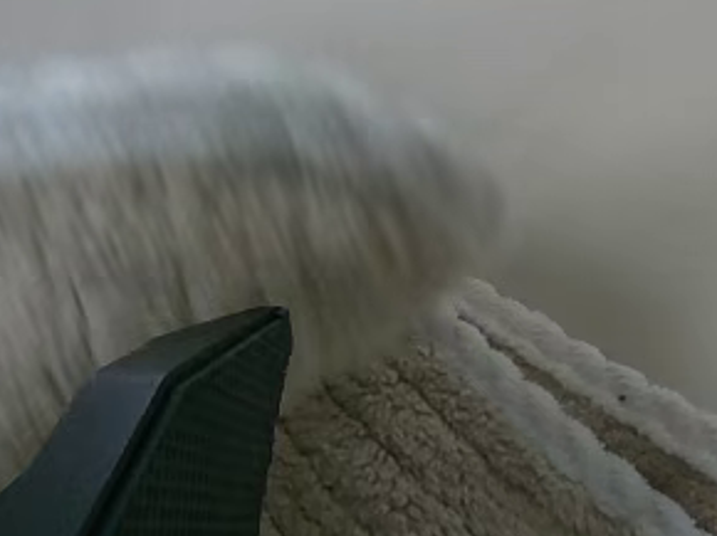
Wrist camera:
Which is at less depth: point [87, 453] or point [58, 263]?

point [87, 453]

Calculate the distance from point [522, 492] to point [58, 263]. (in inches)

3

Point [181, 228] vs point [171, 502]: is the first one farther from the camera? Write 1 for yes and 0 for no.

1

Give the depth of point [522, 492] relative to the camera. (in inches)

6

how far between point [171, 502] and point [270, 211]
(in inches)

2

